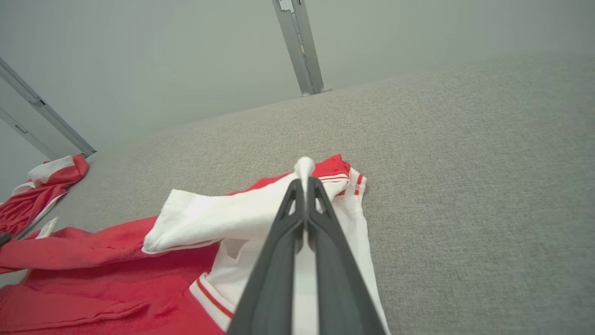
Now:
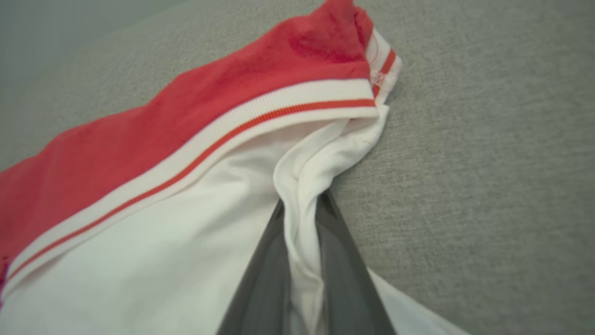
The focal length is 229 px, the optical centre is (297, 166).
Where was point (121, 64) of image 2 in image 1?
[210, 157]
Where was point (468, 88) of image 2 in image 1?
[404, 207]
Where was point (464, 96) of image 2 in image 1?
[401, 211]
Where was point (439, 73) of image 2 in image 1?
[391, 196]
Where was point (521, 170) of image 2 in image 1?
[421, 255]
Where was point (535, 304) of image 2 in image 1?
[417, 322]
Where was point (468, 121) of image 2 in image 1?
[400, 226]
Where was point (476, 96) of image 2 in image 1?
[408, 212]
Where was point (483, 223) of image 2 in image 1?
[398, 279]
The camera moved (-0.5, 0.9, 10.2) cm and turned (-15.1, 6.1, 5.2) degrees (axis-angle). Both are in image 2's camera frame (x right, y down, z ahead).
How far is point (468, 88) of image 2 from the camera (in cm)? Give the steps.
In image 1: (404, 207)
Lens distortion: small
With the camera's turn undone = (404, 207) rotated by (15.1, -6.1, -5.2) degrees = (375, 137)
Disparity in x = 375 - 468 = -93 px
Pixels from centre = 375 - 297 = 78 px
Depth = (focal length * move right - pixels from centre * move ahead) / disparity = (229 * (-0.5) - 78 * 10.2) / (-93) = (-114.5 - 795.6) / (-93) = -910.1 / (-93) = 9.8 cm
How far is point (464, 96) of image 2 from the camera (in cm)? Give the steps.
In image 1: (401, 211)
Lens distortion: small
With the camera's turn undone = (401, 211) rotated by (15.1, -6.1, -5.2) degrees = (373, 141)
Disparity in x = 373 - 464 = -91 px
Pixels from centre = 373 - 297 = 76 px
Depth = (focal length * move right - pixels from centre * move ahead) / disparity = (229 * (-0.5) - 76 * 10.2) / (-91) = (-114.5 - 775.2) / (-91) = -889.7 / (-91) = 9.8 cm
